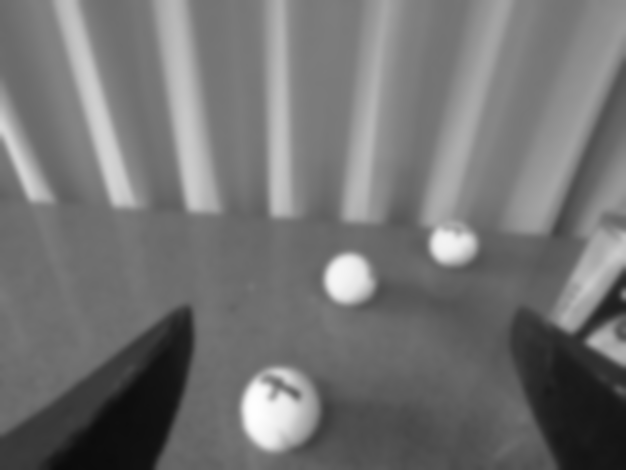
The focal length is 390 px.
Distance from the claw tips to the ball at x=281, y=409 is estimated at 24.4 cm.
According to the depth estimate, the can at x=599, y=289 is 32.0 cm from the camera.
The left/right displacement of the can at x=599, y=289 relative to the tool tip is 22.8 cm to the right.
